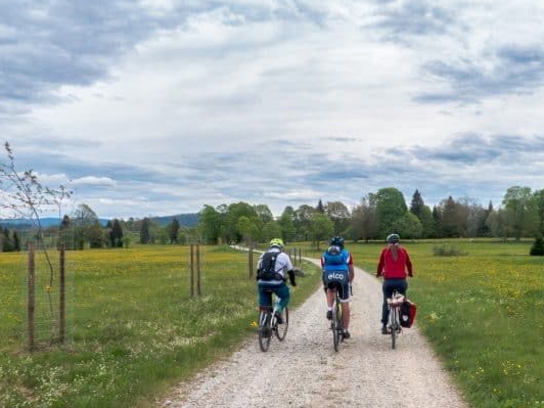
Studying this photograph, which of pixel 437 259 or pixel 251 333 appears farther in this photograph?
pixel 437 259

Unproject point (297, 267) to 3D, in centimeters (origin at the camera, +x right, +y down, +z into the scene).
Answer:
(195, 489, 3660)

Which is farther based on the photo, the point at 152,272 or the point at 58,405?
the point at 152,272

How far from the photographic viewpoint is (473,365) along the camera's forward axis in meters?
8.88

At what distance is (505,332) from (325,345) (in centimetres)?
451

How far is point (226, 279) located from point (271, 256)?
16.6 m

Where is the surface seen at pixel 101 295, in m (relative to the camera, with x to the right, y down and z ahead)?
(-7.38, 3.98, 21.31)

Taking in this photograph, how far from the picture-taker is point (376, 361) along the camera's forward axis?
979 centimetres

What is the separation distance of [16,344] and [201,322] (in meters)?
4.42

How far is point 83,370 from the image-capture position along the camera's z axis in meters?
8.85

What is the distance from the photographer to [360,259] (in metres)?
60.7

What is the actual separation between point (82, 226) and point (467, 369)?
409 inches

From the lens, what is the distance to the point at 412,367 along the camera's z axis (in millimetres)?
9289

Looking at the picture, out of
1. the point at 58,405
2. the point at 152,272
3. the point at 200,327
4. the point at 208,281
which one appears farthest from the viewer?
the point at 152,272

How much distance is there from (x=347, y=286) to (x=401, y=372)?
2.77m

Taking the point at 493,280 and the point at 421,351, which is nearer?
the point at 421,351

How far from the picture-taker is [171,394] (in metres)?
7.87

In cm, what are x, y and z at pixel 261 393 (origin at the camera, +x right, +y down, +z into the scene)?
(-17, 308, 775)

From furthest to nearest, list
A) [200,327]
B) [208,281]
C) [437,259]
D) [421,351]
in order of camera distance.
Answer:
[437,259]
[208,281]
[200,327]
[421,351]

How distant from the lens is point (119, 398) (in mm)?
7337

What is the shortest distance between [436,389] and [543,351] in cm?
335

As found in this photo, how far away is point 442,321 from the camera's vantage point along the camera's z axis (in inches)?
530

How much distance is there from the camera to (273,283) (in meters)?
11.0
